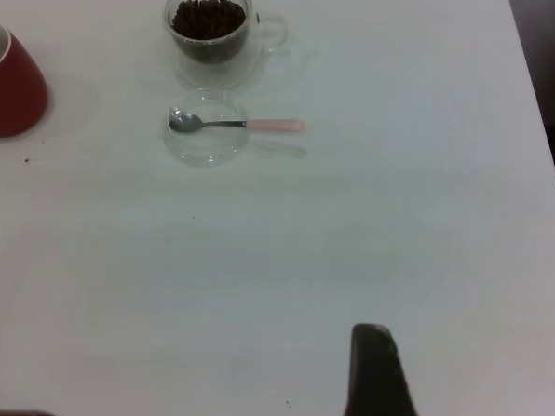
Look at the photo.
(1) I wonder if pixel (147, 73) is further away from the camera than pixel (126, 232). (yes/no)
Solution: yes
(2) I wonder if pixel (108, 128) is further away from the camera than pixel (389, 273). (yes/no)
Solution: yes
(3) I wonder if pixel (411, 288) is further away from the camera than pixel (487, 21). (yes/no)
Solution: no
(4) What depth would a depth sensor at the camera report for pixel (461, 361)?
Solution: Looks like 461 mm.
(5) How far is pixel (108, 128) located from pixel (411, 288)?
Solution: roughly 339 mm
